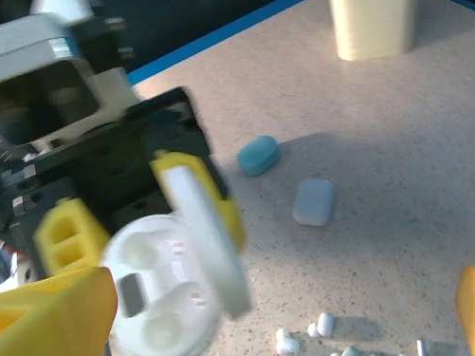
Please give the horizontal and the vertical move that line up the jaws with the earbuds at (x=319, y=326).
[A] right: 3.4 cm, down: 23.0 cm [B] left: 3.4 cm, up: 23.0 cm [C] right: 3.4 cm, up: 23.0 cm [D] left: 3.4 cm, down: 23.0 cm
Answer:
[A] right: 3.4 cm, down: 23.0 cm
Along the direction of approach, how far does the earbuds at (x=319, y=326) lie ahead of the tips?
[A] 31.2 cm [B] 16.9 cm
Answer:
[B] 16.9 cm
